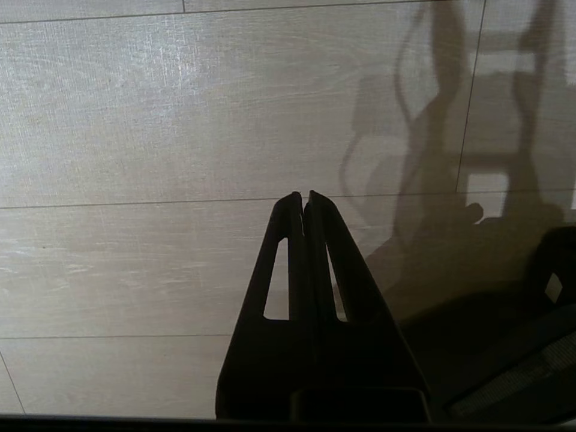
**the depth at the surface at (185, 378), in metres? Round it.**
Around 0.56 metres.

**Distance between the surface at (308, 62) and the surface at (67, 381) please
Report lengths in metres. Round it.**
They're about 0.56 metres apart.

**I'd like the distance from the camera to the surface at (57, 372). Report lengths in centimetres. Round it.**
56 centimetres or so.

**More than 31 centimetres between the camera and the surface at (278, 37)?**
Yes.

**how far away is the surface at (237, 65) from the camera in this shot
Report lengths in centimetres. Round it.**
Close to 40 centimetres.

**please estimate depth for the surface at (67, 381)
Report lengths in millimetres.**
568 millimetres.

